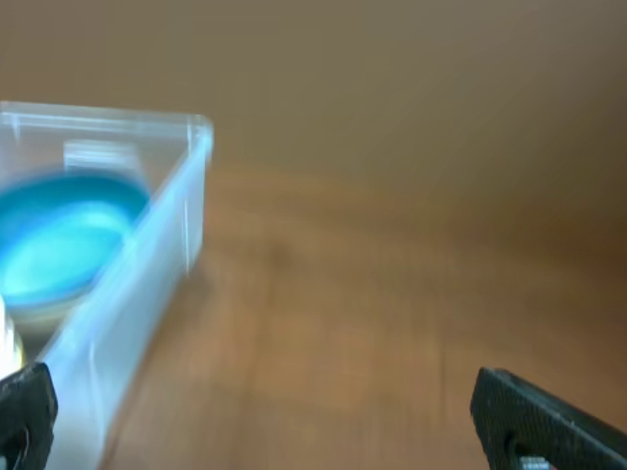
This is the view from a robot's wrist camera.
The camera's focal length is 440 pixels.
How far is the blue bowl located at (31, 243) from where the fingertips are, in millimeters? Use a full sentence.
The blue bowl located at (31, 243) lies roughly 449 millimeters from the fingertips.

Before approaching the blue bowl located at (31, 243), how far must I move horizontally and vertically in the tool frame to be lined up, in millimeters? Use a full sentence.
The gripper should go 261 millimeters to the left and 137 millimeters down.

